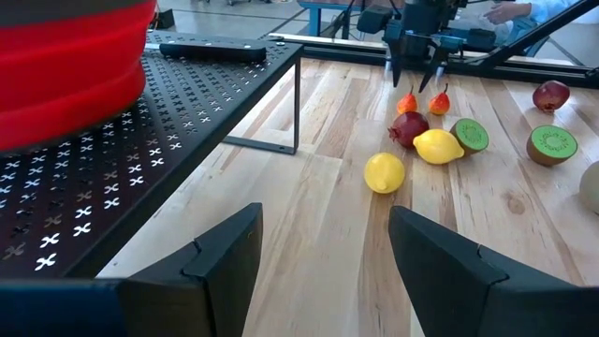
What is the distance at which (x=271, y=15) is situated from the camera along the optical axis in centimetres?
427.6

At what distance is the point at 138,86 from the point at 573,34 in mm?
5194

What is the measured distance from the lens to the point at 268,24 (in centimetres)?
383.4

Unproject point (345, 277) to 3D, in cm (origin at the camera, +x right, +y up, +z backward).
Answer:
(3.8, -9.0, -25.8)

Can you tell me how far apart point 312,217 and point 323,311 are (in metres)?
0.099

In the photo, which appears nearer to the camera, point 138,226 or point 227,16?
point 138,226

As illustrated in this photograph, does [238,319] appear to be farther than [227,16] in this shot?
No

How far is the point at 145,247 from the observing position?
0.921 ft

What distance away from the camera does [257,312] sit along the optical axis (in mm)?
234

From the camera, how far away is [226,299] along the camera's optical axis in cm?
7.0

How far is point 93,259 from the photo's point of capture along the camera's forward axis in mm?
117

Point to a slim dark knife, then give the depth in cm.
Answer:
(211,51), 28.5 cm

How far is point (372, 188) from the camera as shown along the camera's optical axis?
0.333 meters

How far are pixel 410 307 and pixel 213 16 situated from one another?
476.7 centimetres

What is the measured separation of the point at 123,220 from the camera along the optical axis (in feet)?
0.423

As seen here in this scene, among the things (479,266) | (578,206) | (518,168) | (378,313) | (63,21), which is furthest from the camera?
(518,168)

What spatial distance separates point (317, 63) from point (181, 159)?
0.578 m

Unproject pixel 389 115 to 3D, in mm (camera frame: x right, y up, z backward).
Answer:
(143, 90, -489)
